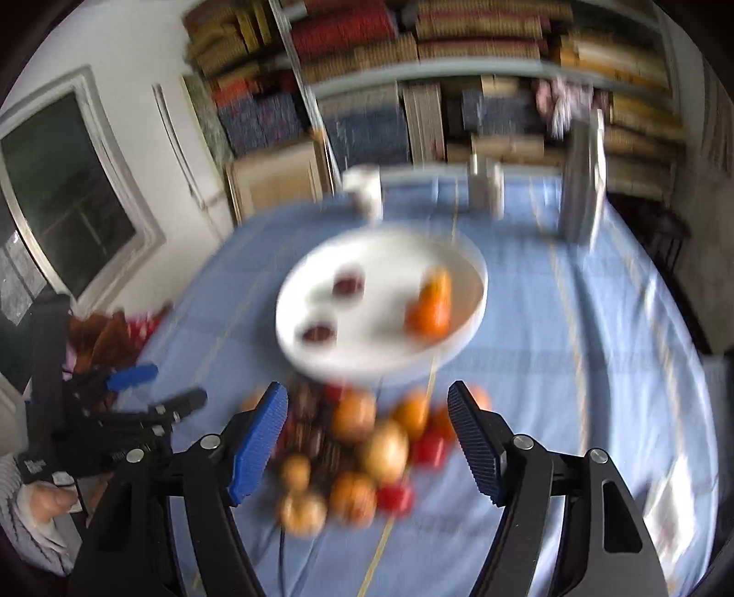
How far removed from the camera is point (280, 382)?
1.015ft

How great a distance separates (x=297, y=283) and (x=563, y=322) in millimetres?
345

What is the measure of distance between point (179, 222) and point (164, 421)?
1.47m

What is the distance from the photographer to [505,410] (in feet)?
0.74

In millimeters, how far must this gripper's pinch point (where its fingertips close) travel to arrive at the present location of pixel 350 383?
161

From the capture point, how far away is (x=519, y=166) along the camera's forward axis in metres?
1.03

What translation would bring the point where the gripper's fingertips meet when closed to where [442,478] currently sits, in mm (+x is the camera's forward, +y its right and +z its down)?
(72, 59, 100)

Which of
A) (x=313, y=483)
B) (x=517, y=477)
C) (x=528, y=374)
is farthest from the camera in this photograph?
(x=528, y=374)

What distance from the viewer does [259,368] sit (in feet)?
1.09

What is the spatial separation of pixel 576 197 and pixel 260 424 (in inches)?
17.25

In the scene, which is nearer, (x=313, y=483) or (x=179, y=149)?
(x=313, y=483)

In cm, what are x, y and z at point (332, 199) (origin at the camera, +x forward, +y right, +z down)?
(64.1, -8.8, -27.3)

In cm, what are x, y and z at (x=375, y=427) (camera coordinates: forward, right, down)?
(21.7, 0.5, 9.3)

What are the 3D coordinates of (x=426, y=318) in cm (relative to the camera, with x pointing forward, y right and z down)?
(26.7, 5.5, 0.5)

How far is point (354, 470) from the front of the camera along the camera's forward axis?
204 millimetres

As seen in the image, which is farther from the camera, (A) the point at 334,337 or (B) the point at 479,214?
(B) the point at 479,214

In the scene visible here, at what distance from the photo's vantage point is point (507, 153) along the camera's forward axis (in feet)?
3.33

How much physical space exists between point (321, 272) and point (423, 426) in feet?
0.88

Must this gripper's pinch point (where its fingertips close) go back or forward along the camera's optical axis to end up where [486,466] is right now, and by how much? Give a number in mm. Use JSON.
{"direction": "back", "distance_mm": 58}

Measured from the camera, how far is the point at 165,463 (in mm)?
62

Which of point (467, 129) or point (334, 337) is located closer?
point (334, 337)

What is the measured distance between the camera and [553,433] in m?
0.20

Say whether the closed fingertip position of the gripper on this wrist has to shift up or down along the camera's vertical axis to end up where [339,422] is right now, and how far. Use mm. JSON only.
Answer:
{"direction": "down", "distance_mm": 55}

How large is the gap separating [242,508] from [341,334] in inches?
8.84

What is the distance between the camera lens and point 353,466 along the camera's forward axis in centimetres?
20.7

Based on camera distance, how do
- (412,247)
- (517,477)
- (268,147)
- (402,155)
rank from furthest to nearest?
(268,147) > (402,155) > (412,247) > (517,477)

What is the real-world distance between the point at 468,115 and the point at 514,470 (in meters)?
1.33
